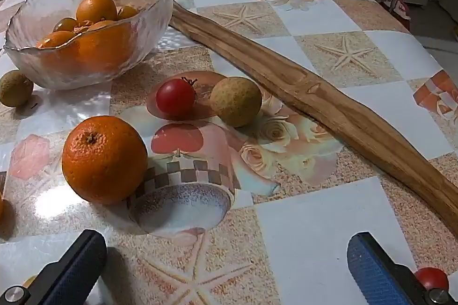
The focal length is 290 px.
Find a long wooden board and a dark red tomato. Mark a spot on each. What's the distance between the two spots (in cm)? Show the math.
Long wooden board: at (299, 87), depth ≈ 15.4 cm
Dark red tomato: at (174, 98), depth ≈ 14.4 cm
Gap in the image plane ≈ 6.7 cm
Depth gap = 15.4 - 14.4 = 1.0 cm
Total distance = sqrt(gap in the image plane^2 + depth gap^2) = sqrt(6.7^2 + 1.0^2) = 6.8 cm
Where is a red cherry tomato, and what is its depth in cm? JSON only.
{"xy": [432, 277], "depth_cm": 8.5}
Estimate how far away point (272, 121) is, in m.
0.152
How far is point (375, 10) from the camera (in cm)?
23.7
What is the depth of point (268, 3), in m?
0.236
